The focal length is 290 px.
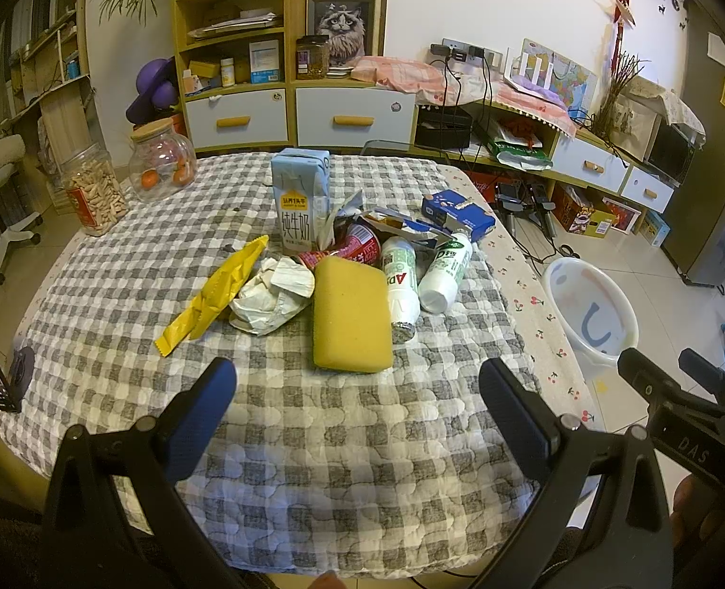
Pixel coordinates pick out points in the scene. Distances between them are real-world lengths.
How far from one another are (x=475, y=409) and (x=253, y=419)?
17.8 cm

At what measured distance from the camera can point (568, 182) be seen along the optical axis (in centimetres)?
88.9

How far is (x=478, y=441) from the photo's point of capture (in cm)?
19.6

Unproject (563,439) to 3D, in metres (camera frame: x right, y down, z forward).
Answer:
(0.056, 0.041, 0.059)

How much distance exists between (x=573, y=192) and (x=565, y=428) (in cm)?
126.9

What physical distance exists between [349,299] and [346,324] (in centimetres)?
2.1

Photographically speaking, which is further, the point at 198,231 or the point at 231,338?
the point at 198,231

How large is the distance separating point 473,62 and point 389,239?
0.99 metres

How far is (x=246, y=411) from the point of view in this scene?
205mm

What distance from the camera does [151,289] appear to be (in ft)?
0.89

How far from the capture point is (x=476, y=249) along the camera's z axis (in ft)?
1.17

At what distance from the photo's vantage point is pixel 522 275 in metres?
0.34

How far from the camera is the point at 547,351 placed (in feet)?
0.86

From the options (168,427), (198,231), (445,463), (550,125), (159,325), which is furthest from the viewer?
(550,125)

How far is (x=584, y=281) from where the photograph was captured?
1.238 feet

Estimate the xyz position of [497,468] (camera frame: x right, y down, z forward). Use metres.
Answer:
(0.104, 0.135, 0.179)

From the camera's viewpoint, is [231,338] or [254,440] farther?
[231,338]

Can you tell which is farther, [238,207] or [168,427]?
[238,207]

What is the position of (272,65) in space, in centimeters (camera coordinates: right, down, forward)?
(-27.5, -70.3, 66.5)

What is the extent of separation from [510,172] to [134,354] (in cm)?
120.6

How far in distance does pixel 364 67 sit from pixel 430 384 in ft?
2.94

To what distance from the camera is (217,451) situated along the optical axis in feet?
0.58

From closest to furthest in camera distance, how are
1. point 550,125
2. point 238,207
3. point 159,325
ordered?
point 159,325 < point 238,207 < point 550,125
